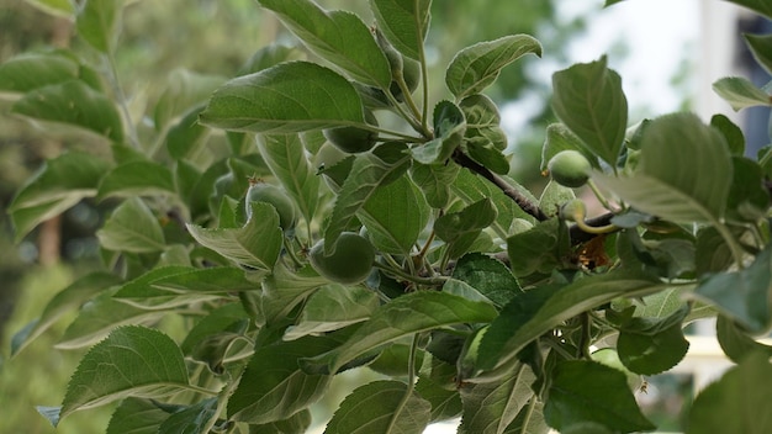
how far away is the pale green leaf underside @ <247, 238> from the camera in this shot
About 59.7 cm.
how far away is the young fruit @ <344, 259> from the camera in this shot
About 59.4 cm.
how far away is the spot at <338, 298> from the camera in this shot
About 59.6 cm.
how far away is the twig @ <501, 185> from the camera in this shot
About 62.0 cm.
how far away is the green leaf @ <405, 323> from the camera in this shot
About 57.5 cm.
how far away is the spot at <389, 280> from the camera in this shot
About 64.8 cm.
